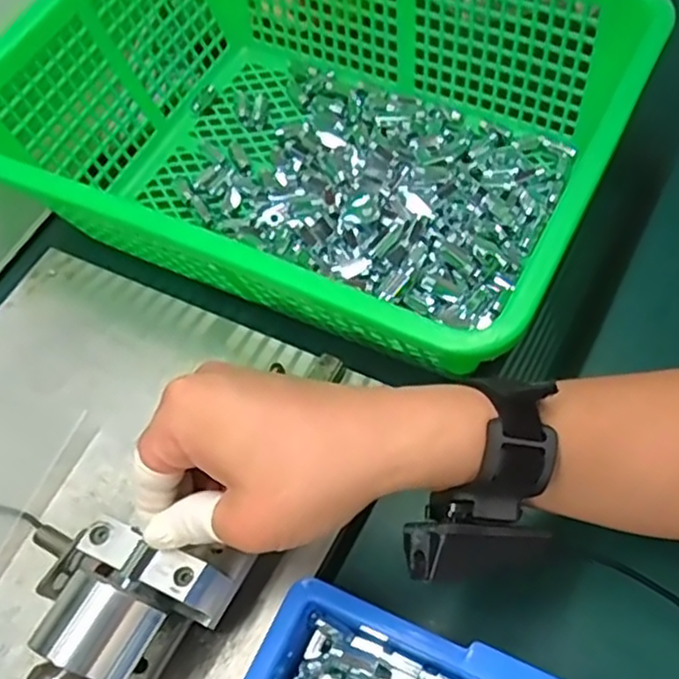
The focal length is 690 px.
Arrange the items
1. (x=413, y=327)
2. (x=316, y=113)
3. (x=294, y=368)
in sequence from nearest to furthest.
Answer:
(x=413, y=327) < (x=294, y=368) < (x=316, y=113)

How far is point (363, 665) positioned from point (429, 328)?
18.7cm

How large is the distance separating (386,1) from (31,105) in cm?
26.5

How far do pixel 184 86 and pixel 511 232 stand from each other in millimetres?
308

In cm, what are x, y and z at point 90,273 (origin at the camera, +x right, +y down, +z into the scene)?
(-16.9, -4.1, 53.2)

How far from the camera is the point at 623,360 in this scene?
125.8cm

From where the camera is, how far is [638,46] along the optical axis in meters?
0.472

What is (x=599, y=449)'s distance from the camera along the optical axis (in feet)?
0.983

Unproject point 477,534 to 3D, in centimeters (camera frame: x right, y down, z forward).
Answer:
(6.2, 8.9, 29.8)

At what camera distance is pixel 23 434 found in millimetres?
468

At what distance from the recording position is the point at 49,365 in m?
0.494

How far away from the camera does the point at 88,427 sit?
462 millimetres

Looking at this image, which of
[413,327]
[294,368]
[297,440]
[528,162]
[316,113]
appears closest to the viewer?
[297,440]

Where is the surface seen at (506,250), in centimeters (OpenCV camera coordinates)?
(12.3, -6.4, 50.6)

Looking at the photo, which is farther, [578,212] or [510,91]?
[510,91]

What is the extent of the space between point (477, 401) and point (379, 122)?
353 millimetres

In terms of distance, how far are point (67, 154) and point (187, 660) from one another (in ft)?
1.237

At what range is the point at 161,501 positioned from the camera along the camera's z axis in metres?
0.318

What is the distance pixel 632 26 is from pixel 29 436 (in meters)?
0.471

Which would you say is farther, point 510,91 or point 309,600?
point 510,91

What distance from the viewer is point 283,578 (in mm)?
384

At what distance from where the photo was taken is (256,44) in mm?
667

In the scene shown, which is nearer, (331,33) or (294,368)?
(294,368)
